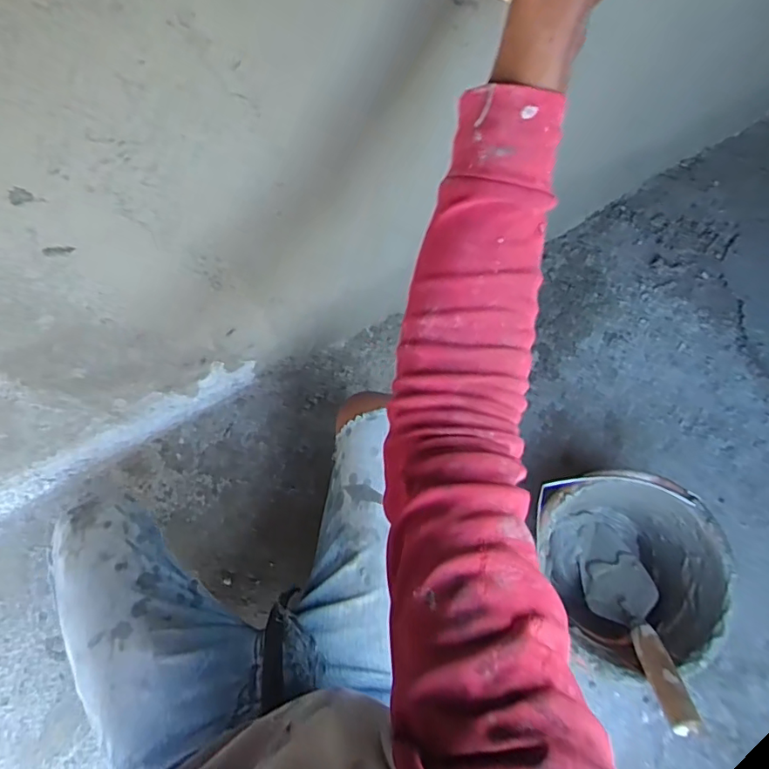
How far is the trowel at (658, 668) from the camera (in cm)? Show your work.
Edge pixels: (619, 555), (686, 736)
Physical span ≈ 24.2 cm
Span in pixels = sqrt((686 - 619)^2 + (736 - 555)^2) = 193 px
Focal length ≈ 550 px
Depth = focal length * physical span / span in pixels = 550 * 24.2 / 193 = 69.0 cm
